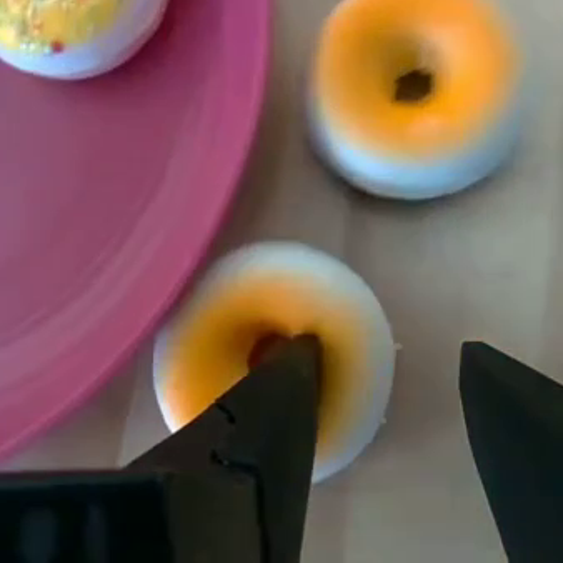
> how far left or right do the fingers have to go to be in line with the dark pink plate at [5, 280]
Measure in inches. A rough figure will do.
4 inches left.
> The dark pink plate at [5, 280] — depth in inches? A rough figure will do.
6 inches.
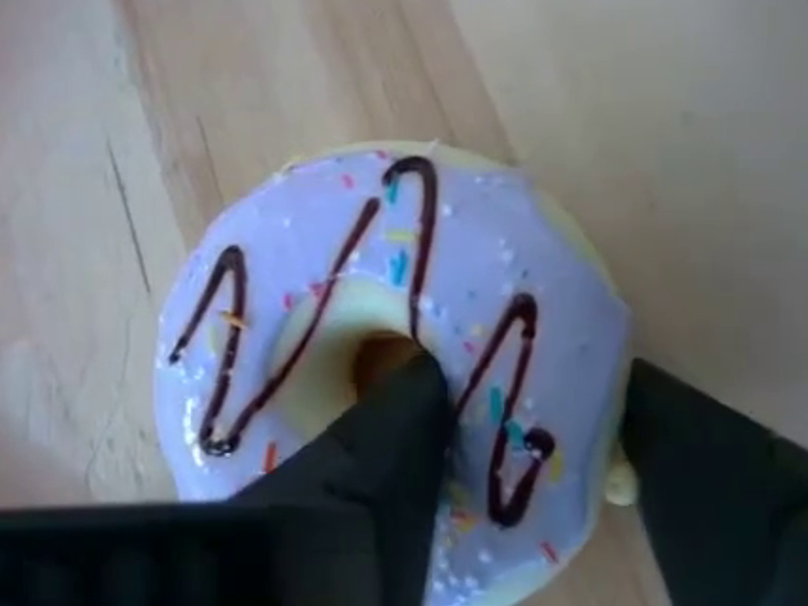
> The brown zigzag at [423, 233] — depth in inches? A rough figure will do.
4 inches.
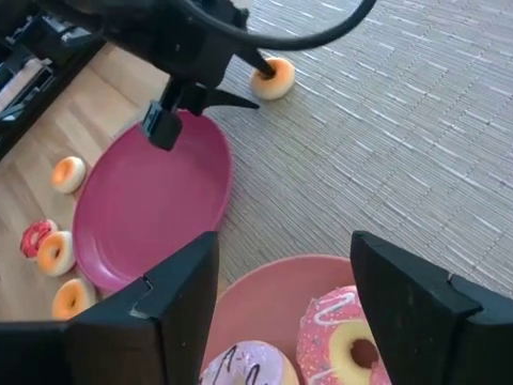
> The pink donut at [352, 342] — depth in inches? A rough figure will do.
9 inches.
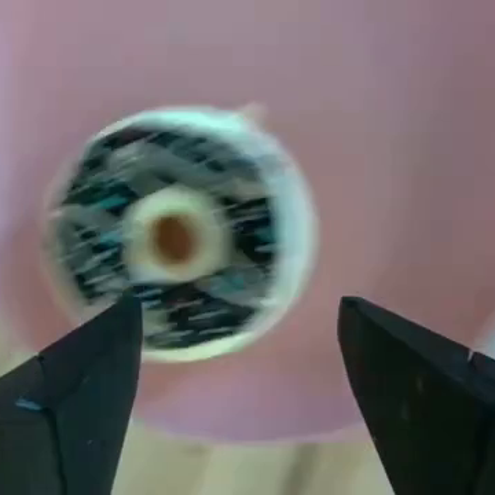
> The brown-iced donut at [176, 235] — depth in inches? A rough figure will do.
6 inches.
